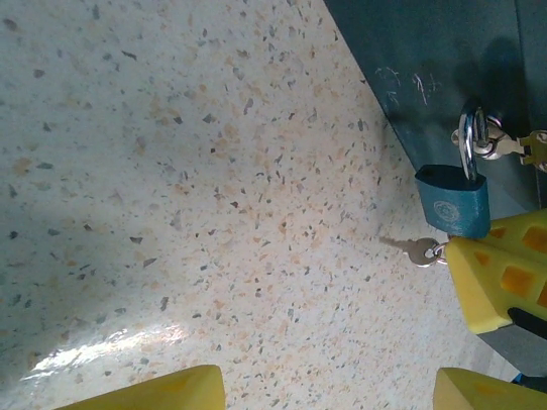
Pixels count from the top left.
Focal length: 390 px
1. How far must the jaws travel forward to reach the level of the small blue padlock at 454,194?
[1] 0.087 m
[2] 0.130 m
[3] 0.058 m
3
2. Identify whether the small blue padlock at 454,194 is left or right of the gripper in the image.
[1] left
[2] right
2
